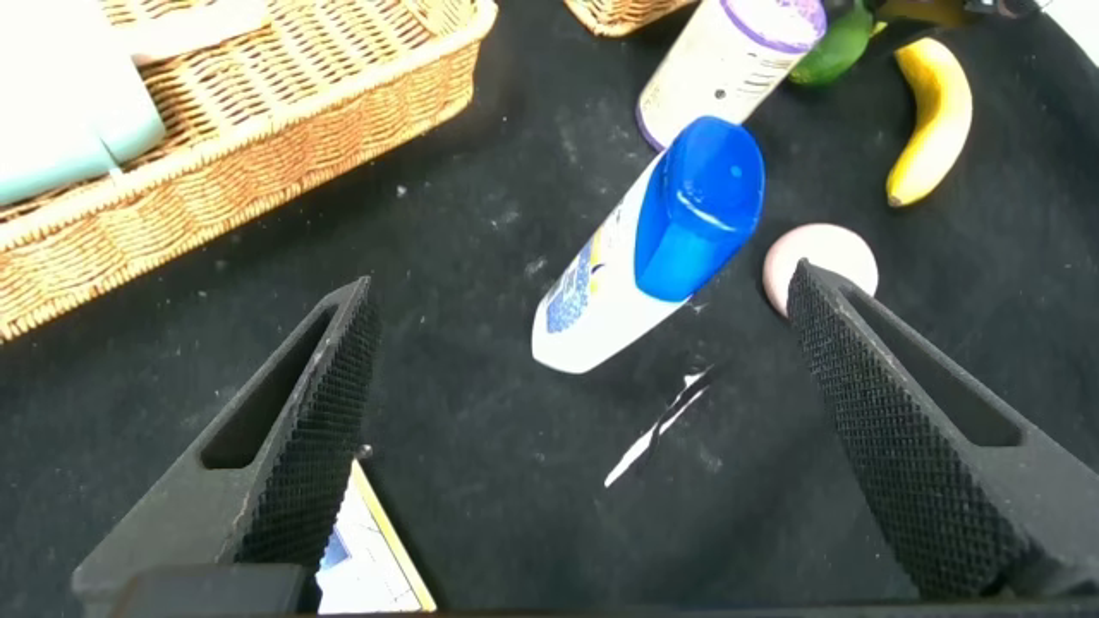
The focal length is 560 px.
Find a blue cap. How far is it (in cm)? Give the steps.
Location: (704, 194)
Edges: (671, 300), (729, 124)
Size in the image = √((729 - 671)² + (300 - 124)²) = 185 px
Physical size ≈ 6.0 cm
Depth = focal length × physical size / size in the image = 560 × 6.0 / 185 = 18.2 cm
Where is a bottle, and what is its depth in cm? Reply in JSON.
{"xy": [677, 229], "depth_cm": 17.1}
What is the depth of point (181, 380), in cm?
25.8
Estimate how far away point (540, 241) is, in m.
0.334
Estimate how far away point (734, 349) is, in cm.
34.7
